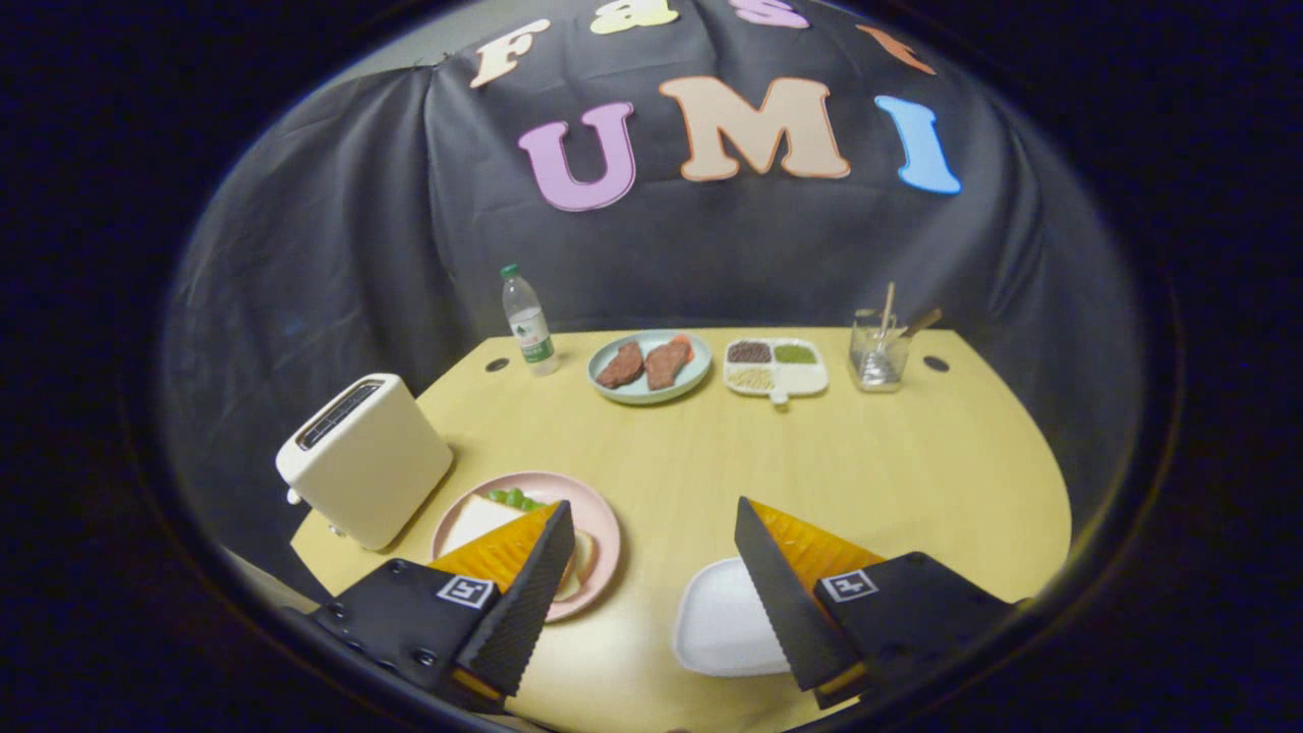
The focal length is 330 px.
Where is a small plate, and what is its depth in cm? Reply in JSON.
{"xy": [635, 395], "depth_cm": 47.0}
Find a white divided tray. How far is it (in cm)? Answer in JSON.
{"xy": [794, 378], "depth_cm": 46.5}
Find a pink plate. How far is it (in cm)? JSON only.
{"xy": [550, 487], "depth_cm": 33.6}
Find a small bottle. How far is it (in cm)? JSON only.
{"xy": [526, 322], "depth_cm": 54.1}
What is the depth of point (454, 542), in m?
0.248
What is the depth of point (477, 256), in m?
0.743
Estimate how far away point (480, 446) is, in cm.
43.3
